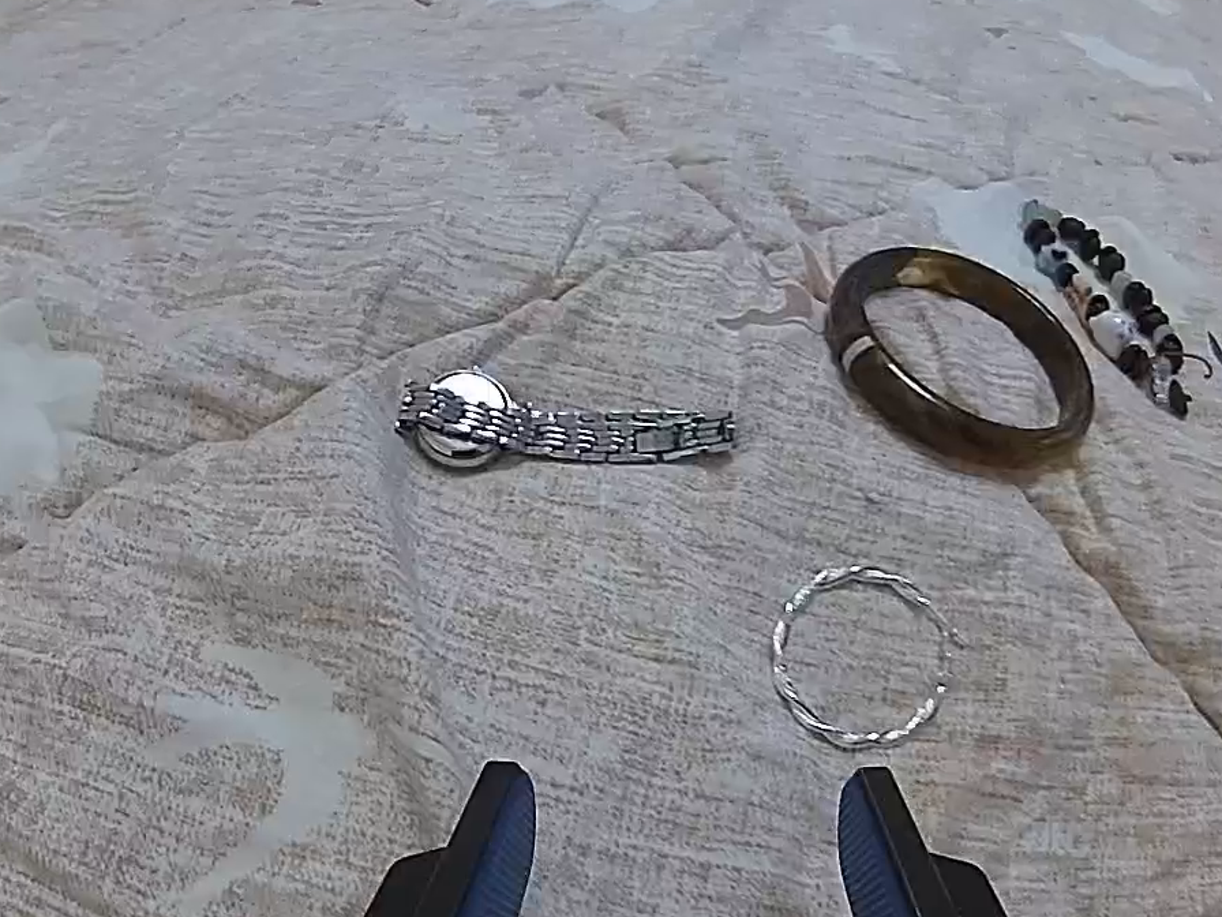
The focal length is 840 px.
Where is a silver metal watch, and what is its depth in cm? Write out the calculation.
Position in the image: (458, 420)
Endpoints: (397, 418), (731, 418)
Size in the image = 731 - 397 = 334 px
True size ~ 7.5 cm
Distance = focal length * true size / size in the image = 840 * 7.5 / 334 = 18.9 cm
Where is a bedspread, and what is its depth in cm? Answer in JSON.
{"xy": [34, 610], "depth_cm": 13.9}
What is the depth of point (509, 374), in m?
0.188
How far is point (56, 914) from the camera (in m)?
0.114
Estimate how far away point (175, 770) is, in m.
0.133
